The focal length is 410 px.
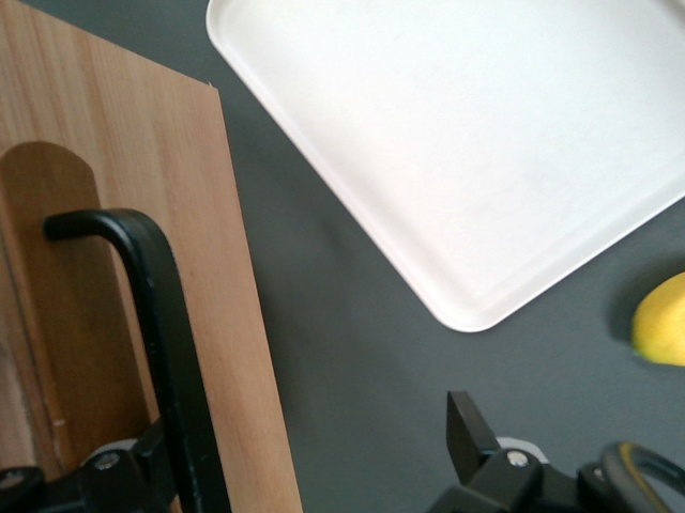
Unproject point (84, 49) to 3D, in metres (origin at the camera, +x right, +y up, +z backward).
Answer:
(-0.105, 0.082, -0.162)

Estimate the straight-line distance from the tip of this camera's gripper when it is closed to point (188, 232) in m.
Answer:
0.106

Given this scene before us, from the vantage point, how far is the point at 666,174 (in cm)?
29.6

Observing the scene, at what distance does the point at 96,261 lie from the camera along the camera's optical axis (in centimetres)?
14.6

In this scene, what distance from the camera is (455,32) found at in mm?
323

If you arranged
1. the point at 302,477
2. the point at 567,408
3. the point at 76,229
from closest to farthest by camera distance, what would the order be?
1. the point at 76,229
2. the point at 567,408
3. the point at 302,477

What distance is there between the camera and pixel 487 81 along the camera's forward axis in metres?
0.321

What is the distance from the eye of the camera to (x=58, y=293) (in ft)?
0.426

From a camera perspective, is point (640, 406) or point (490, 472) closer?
point (490, 472)

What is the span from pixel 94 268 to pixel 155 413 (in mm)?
60

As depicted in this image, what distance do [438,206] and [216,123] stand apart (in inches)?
7.37

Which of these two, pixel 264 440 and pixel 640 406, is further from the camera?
pixel 640 406

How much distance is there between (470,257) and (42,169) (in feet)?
0.965

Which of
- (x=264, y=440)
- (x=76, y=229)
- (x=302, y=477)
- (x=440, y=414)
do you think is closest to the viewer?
(x=76, y=229)

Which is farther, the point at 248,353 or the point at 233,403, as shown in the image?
the point at 248,353

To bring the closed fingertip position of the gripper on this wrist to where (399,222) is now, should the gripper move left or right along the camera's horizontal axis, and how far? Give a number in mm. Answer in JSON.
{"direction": "right", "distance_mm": 55}

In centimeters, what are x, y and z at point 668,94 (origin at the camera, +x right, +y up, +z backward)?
(22.7, 11.5, -28.9)

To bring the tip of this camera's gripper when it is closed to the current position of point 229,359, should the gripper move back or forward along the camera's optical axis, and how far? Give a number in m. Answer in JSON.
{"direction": "forward", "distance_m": 0.058}

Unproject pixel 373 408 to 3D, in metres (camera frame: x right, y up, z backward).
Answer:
(0.024, -0.146, -0.394)

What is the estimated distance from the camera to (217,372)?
20.0cm

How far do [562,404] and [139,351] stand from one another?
13.04 inches

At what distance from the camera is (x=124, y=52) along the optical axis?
7.25 inches

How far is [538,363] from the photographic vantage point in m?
0.343

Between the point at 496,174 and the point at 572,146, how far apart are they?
0.189ft

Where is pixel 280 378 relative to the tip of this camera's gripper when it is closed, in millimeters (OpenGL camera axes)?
(-58, -71, -265)

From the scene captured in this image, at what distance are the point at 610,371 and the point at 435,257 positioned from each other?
166mm

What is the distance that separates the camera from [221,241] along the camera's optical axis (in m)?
0.230
